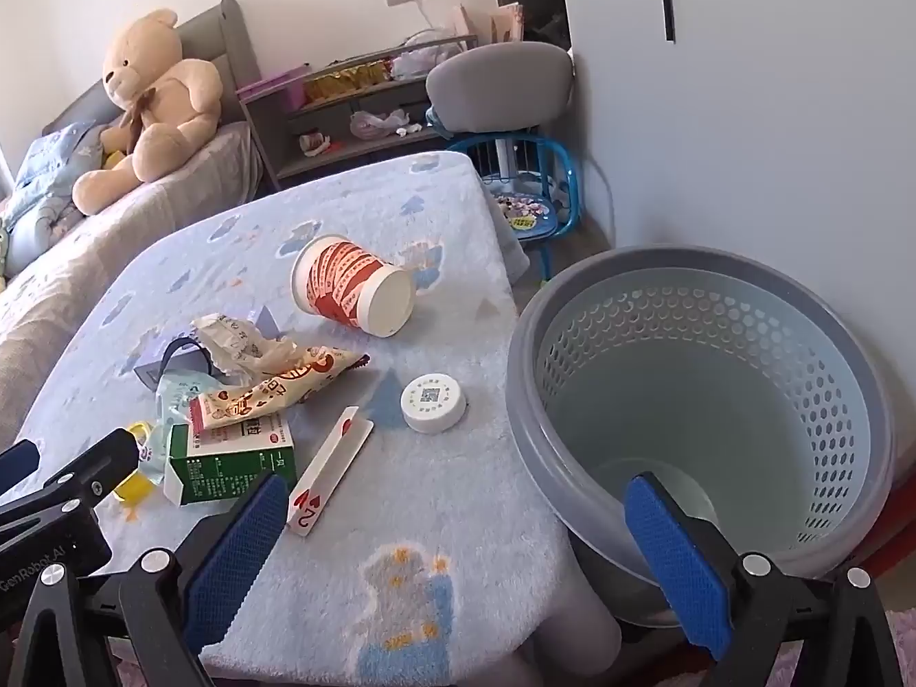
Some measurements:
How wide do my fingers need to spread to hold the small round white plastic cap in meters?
0.038m

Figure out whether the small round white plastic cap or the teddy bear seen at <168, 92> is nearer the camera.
the small round white plastic cap

